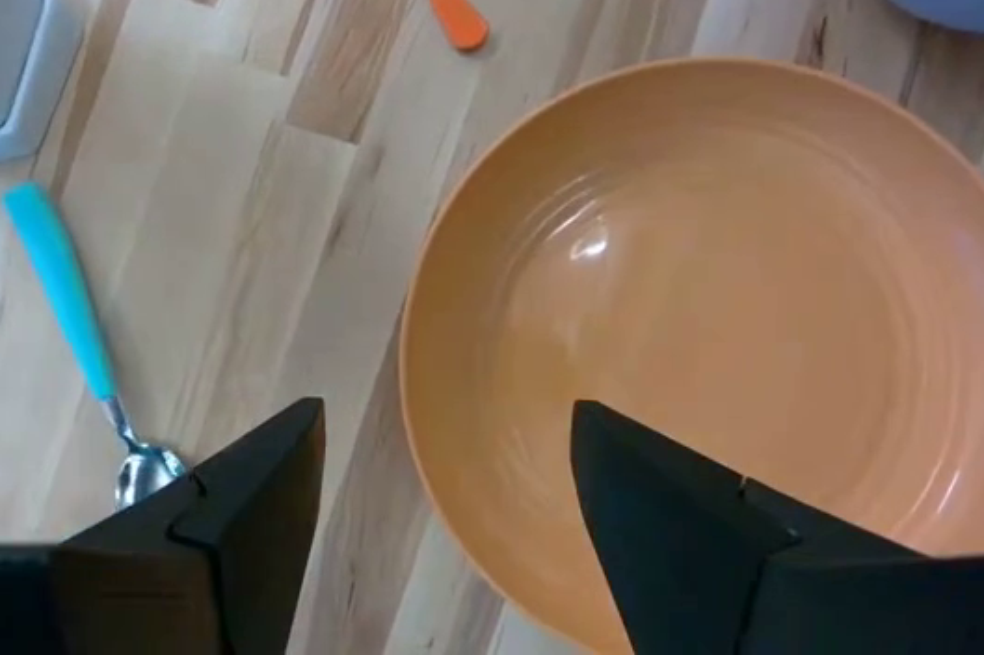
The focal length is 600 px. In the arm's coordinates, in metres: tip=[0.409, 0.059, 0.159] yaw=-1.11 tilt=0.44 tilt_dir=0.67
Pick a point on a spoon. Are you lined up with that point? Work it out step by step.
Spoon: at (153, 467)
Going straight down, the gripper lands at: (464, 396)
Error right in the picture ≈ -0.147 m
Error up in the picture ≈ -0.034 m
Picture right, in the arm's axes = (cos(yaw), sin(yaw)) = (cos(-1.11), sin(-1.11)) = (0.445, -0.896)
Picture up, in the arm's axes = (-sin(yaw), cos(yaw)) = (0.896, 0.445)
Move = error right × picture right + error up × picture up = -0.147 × (0.445, -0.896) + (-0.034) × (0.896, 0.445) = (-0.096, 0.117) m
Goal = tip + move = (0.409, 0.059) + (-0.096, 0.117) = (0.313, 0.176) m
Length of the move = √((-0.096)² + 0.117²) = 0.151 m
Lined up (within 0.02 m)? 0.151 ≥ 0.02, so no
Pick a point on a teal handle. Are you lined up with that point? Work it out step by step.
Teal handle: at (41, 229)
Going straight down, the gripper lands at: (464, 396)
Error right in the picture ≈ -0.201 m
Error up in the picture ≈ 0.080 m
Picture right, in the arm's axes = (cos(yaw), sin(yaw)) = (cos(-1.11), sin(-1.11)) = (0.445, -0.896)
Picture up, in the arm's axes = (-sin(yaw), cos(yaw)) = (0.896, 0.445)
Move = error right × picture right + error up × picture up = -0.201 × (0.445, -0.896) + 0.080 × (0.896, 0.445) = (-0.018, 0.216) m
Goal = tip + move = (0.409, 0.059) + (-0.018, 0.216) = (0.391, 0.275) m
Length of the move = √((-0.018)² + 0.216²) = 0.217 m
Lined up (within 0.02 m)? 0.217 ≥ 0.02, so no
